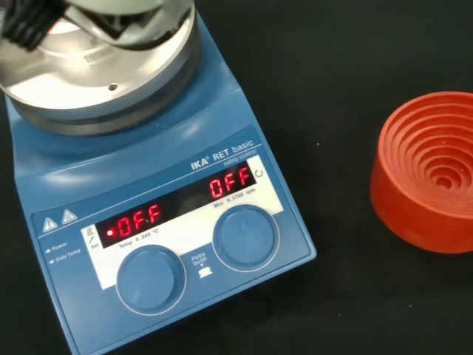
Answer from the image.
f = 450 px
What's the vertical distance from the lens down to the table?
30.1 cm
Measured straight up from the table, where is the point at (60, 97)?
8.9 cm
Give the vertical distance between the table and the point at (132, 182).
5.3 cm
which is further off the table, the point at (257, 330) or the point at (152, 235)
The point at (152, 235)
